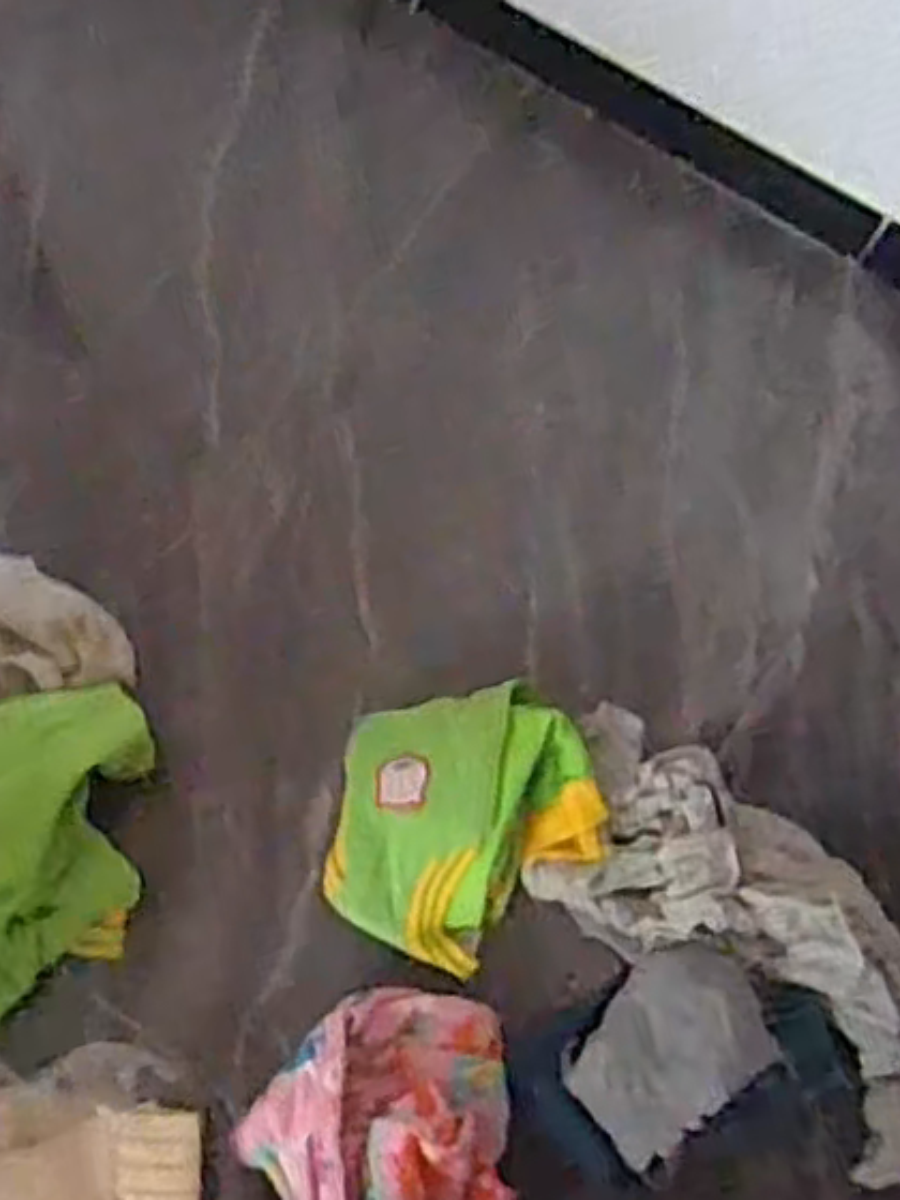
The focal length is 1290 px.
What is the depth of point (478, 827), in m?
1.19
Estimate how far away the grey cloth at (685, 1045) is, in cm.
120.0
